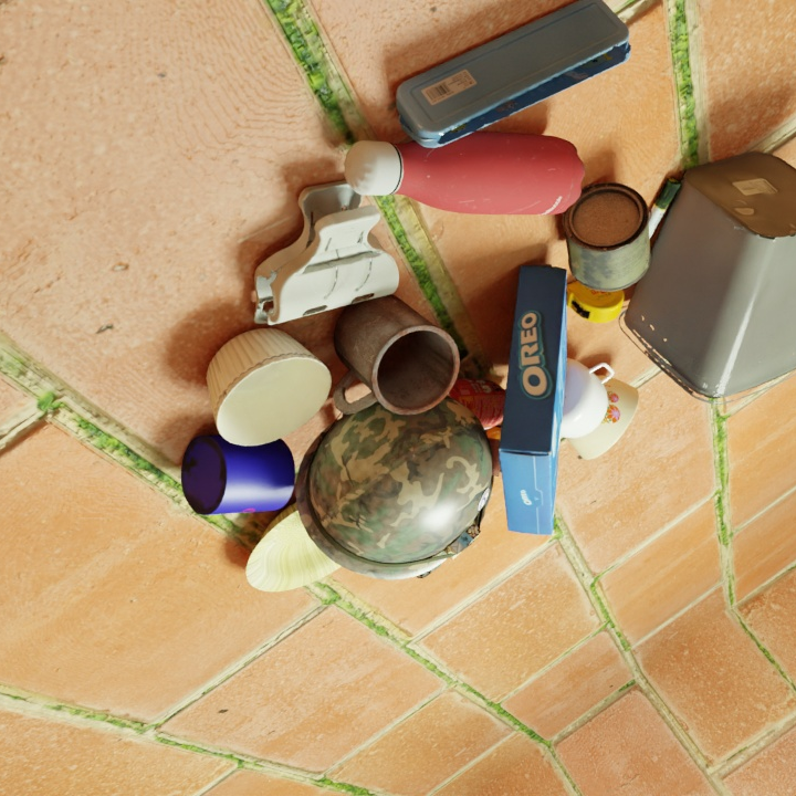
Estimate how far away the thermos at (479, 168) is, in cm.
89.1
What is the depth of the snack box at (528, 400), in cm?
112.4
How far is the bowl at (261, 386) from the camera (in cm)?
95.5
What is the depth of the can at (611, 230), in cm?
107.4
